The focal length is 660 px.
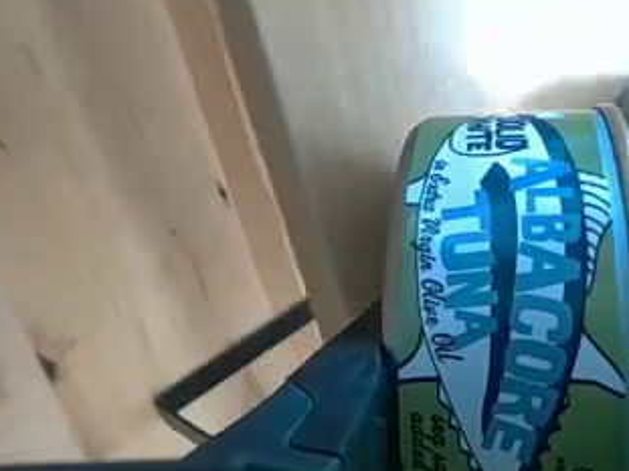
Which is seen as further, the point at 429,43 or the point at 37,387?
the point at 37,387

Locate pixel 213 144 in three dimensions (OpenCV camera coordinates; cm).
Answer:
(-3.9, -3.7, 28.1)

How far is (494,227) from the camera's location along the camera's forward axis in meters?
0.077

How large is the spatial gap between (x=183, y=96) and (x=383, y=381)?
21.3cm

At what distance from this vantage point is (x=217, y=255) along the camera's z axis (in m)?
0.289

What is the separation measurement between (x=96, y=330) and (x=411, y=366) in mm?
208

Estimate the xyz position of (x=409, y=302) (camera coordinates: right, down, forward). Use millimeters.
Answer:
(12, 8, 79)

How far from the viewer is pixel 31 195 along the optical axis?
244 mm

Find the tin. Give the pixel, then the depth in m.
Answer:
(526,362), 0.072 m

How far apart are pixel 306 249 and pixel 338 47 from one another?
0.042 metres

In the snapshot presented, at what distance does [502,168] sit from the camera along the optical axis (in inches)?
3.20

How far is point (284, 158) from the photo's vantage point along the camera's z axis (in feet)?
0.435

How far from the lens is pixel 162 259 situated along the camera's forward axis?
0.276 m

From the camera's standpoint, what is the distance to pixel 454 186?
8.2 centimetres

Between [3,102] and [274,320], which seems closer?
[3,102]

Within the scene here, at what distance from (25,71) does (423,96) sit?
5.88 inches

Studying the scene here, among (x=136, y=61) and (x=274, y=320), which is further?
(x=274, y=320)

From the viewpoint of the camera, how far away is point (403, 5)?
141 millimetres
